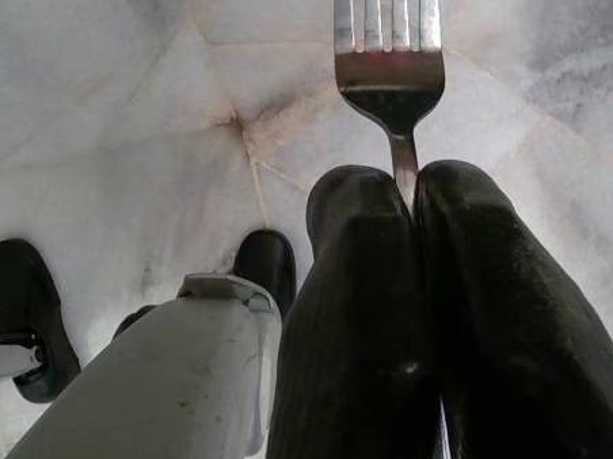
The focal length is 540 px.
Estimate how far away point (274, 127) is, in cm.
64.6
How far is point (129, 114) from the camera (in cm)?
64.9
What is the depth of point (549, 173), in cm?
64.3
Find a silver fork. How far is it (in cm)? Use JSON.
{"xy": [395, 84], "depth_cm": 11.6}
